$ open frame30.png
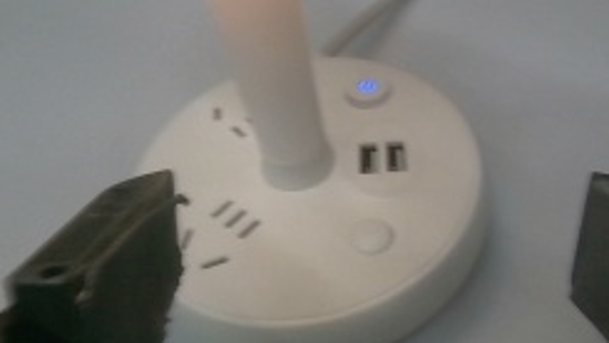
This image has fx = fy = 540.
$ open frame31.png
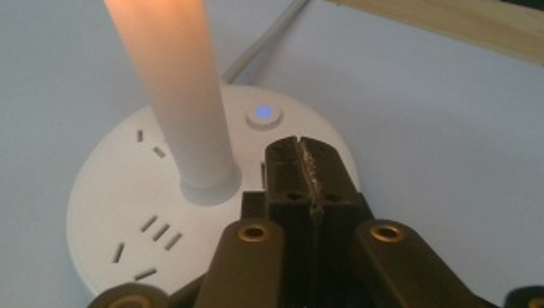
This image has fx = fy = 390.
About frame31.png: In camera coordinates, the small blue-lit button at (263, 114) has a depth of 18 centimeters.
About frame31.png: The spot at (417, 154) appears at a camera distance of 20 centimeters.
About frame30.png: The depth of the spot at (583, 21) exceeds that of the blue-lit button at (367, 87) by 6 centimeters.
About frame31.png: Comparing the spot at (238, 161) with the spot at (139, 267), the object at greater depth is the spot at (238, 161).
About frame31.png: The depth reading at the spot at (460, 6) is 31 centimeters.
